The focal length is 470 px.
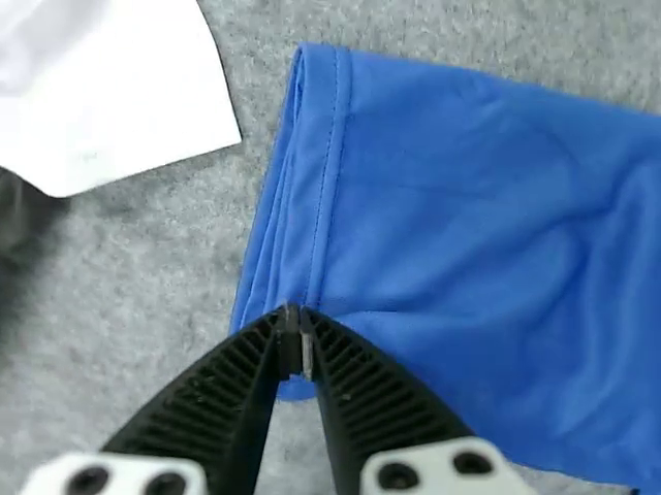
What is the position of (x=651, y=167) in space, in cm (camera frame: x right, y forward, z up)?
(12.3, 17.4, 2.7)

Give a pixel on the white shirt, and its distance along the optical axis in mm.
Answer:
(104, 93), 174 mm

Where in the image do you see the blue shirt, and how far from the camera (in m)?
(475, 206), 0.175 m

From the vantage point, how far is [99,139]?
16.8 centimetres

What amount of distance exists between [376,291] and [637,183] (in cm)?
10.5

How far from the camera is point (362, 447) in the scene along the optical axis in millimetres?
83

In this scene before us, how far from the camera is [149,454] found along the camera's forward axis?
80 mm

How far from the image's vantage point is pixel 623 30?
189 millimetres

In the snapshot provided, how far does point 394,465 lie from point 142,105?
152 millimetres

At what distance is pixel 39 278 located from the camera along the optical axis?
18.7cm

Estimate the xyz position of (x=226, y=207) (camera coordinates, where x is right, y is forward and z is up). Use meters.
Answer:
(-0.036, 0.186, 0.013)

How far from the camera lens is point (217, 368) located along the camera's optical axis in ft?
0.34

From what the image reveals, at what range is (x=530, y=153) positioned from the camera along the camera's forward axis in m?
0.17

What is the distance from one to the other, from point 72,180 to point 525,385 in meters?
0.18

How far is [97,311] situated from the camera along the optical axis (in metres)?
0.19

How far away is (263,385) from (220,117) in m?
0.11
